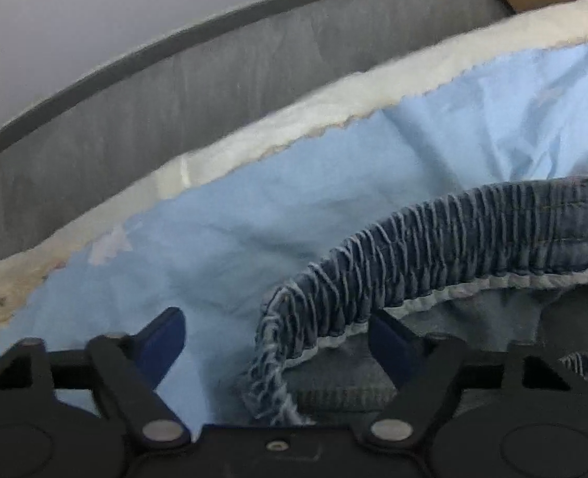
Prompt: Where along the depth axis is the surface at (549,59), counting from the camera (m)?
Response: About 0.273 m from the camera.

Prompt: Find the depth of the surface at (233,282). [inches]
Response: Maybe 7.1 in.

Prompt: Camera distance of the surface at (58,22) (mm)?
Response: Looks like 451 mm.

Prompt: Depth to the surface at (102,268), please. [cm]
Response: Estimated at 17.1 cm.

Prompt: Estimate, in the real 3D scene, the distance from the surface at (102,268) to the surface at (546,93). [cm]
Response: Roughly 34.5 cm in a straight line.

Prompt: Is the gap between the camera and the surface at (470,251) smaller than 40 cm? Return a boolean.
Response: true

